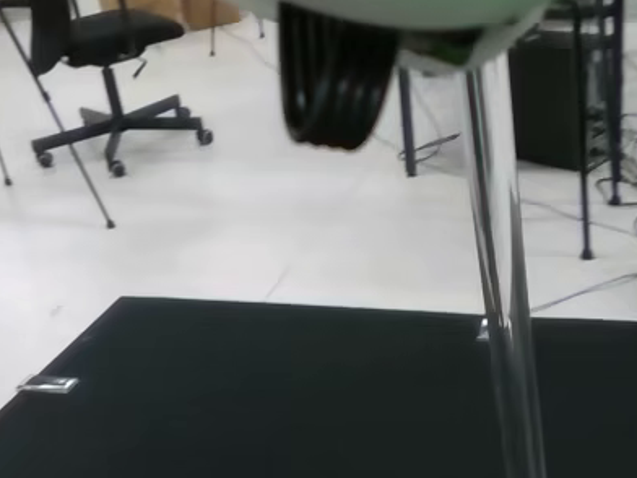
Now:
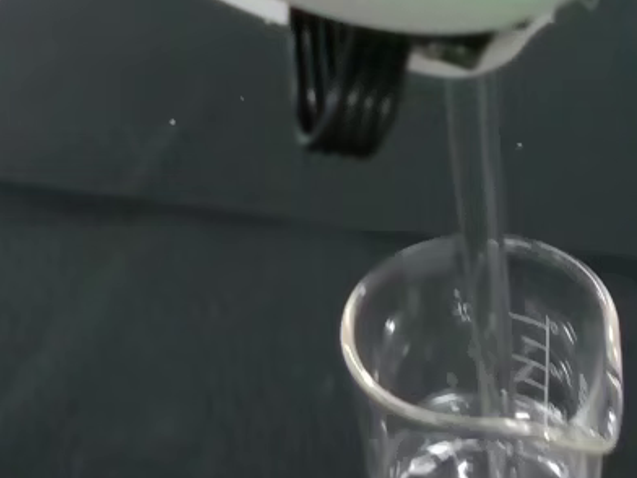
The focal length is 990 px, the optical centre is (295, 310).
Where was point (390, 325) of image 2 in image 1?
out of view
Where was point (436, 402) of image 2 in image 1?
out of view
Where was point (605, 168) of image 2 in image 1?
out of view
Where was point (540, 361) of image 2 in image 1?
out of view
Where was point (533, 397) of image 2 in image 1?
out of view
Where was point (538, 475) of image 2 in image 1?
out of view
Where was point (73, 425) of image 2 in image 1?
out of view
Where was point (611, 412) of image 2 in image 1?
out of view
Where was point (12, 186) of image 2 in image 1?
out of view
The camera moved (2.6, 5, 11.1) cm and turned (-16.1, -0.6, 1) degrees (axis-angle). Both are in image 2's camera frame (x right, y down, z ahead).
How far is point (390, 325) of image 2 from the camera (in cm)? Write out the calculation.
Match in image 1: out of view, so can't triangulate
Depth by eye ~ 27.2 cm
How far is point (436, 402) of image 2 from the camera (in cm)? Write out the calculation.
Match in image 1: out of view, so can't triangulate
Depth by eye ~ 30.2 cm
